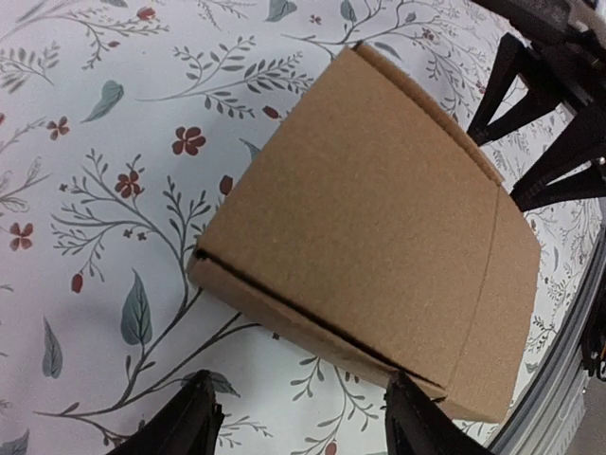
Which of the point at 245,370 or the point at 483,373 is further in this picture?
the point at 245,370

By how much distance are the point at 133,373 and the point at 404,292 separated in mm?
115

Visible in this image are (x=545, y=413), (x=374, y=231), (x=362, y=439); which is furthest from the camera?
(x=545, y=413)

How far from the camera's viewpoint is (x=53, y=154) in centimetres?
12.0

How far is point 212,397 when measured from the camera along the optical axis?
0.093 meters

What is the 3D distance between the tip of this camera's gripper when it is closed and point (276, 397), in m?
0.055

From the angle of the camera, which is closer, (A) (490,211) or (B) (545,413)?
(A) (490,211)

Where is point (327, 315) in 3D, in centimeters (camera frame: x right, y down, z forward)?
(0.8, 2.6, 8.9)

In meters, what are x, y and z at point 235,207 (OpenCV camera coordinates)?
(-0.018, -0.004, 0.086)

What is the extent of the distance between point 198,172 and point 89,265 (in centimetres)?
6.6

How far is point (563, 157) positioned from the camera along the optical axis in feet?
0.382

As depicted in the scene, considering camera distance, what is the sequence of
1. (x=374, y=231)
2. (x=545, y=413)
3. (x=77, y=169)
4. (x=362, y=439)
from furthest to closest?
(x=545, y=413)
(x=362, y=439)
(x=77, y=169)
(x=374, y=231)

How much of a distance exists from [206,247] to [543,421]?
14.11 inches

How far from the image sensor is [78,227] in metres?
0.119

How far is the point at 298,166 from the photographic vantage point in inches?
3.74

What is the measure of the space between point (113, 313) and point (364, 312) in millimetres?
103

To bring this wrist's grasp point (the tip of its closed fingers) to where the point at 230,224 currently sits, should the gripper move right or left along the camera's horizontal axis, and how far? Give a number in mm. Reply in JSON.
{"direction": "left", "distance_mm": 19}

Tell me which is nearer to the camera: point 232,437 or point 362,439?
point 232,437

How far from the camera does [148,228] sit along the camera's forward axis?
0.132m

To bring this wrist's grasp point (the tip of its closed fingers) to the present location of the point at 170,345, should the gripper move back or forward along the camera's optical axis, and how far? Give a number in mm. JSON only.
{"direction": "forward", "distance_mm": 33}

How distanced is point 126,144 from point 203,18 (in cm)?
9.5

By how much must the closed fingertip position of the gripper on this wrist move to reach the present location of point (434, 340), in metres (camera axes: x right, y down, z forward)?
(0.047, -0.010, 0.011)

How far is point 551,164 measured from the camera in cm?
12.4

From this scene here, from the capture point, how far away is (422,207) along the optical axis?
112mm

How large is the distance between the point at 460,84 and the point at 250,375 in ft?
0.923

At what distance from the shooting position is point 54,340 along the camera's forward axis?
0.344 feet

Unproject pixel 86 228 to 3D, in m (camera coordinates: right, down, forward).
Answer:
(-0.094, 0.003, 0.121)
